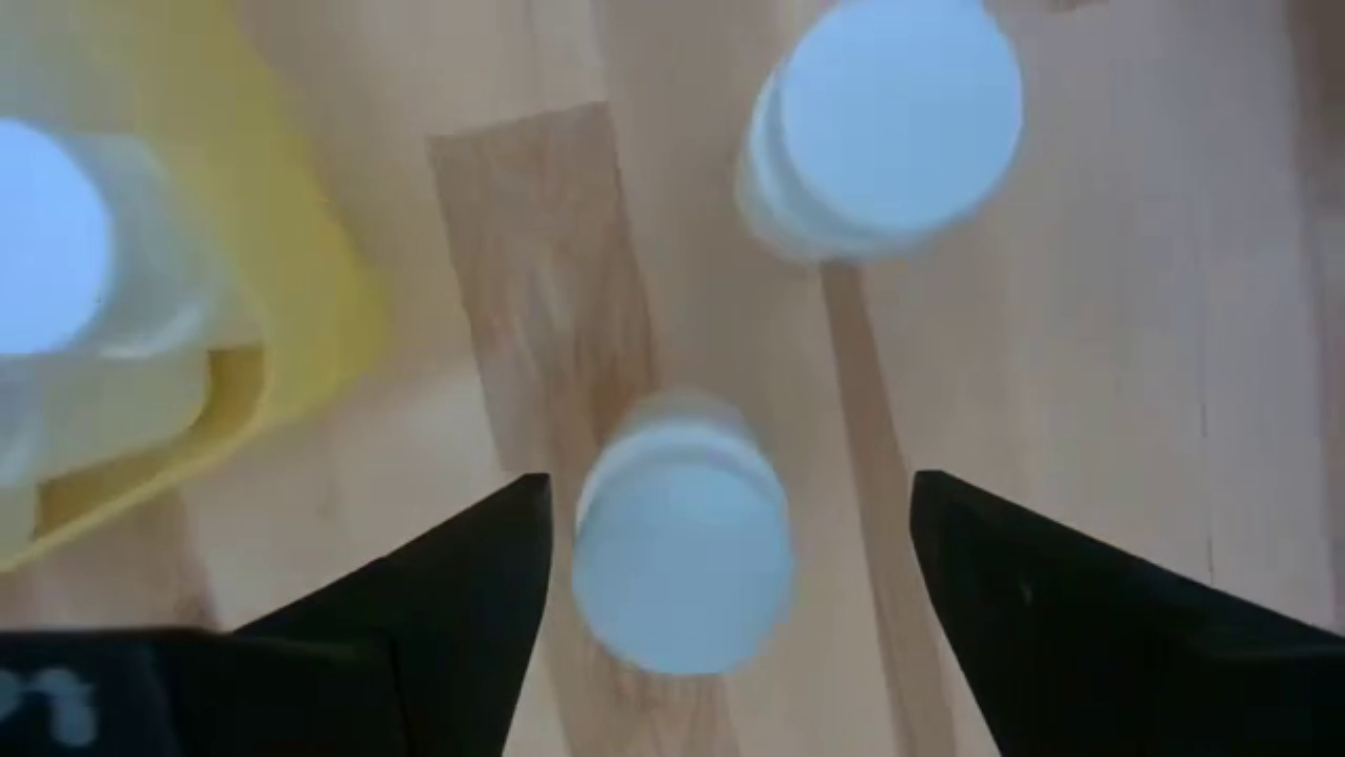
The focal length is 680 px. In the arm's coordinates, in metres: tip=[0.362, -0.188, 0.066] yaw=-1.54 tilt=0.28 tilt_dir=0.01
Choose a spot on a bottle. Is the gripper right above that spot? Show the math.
Bottle: pixel (684, 558)
Spot straight below the gripper: (740, 503)
Gap right in the picture ≈ -0.008 m
Gap up in the picture ≈ -0.009 m
Picture right, in the arm's axes = (cos(yaw), sin(yaw)) = (cos(-1.54), sin(-1.54)) = (0.031, -1.000)
Picture up, in the arm's axes = (-sin(yaw), cos(yaw)) = (1.000, 0.031)
Move = gap right · picture right + gap up · picture up = -0.008 · (0.031, -1.000) + (-0.009) · (1.000, 0.031) = (-0.009, 0.008) m
Goal = tip + move = (0.362, -0.188) + (-0.009, 0.008) = (0.353, -0.180) m
Distance to move = √((-0.009)² + 0.008²) = 0.012 m
Lined up (within 0.02 m)? 0.012 < 0.02, so yes
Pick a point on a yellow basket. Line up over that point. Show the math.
Yellow basket: pixel (76, 87)
Spot straight below the gripper: (740, 503)
Gap right in the picture ≈ -0.158 m
Gap up in the picture ≈ 0.090 m
Picture right, in the arm's axes = (cos(yaw), sin(yaw)) = (cos(-1.54), sin(-1.54)) = (0.031, -1.000)
Picture up, in the arm's axes = (-sin(yaw), cos(yaw)) = (1.000, 0.031)
Move = gap right · picture right + gap up · picture up = -0.158 · (0.031, -1.000) + 0.090 · (1.000, 0.031) = (0.085, 0.161) m
Goal = tip + move = (0.362, -0.188) + (0.085, 0.161) = (0.447, -0.027) m
Distance to move = √(0.085² + 0.161²) = 0.182 m
Lined up already (within 0.02 m)? 0.182 ≥ 0.02, so no
